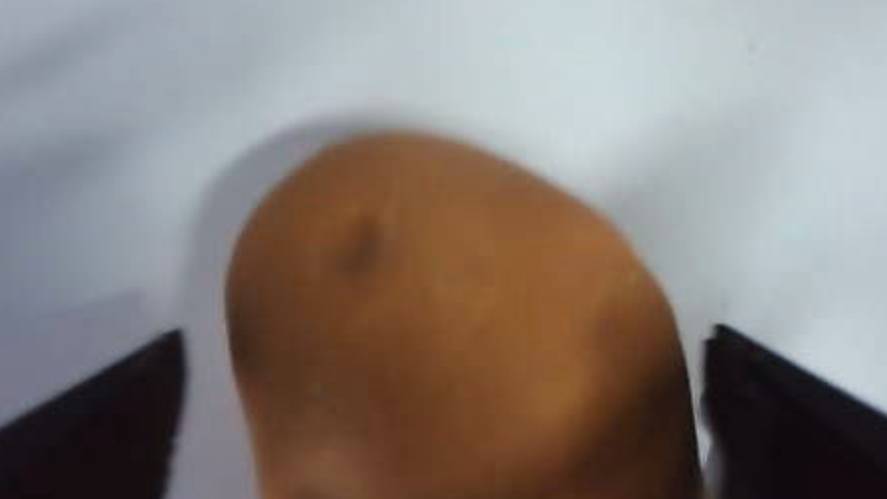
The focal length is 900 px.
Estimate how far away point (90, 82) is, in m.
0.153
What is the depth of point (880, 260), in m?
0.178
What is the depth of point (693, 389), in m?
0.164
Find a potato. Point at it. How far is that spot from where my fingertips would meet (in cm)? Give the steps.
Where the fingertips would meet: at (446, 359), depth ~ 13.3 cm
Potato: at (462, 395), depth ~ 11.3 cm
Ahead = object depth - fingertip depth = 11.3 - 13.3 = -2.0 cm
Right of the fingertips ~ 0.2 cm
Down from the fingertips ~ 0.1 cm
Distance = sqrt(ahead**2 + right**2 + down**2) = sqrt((-2.0)**2 + 0.2**2 + 0.1**2) = 2.0 cm
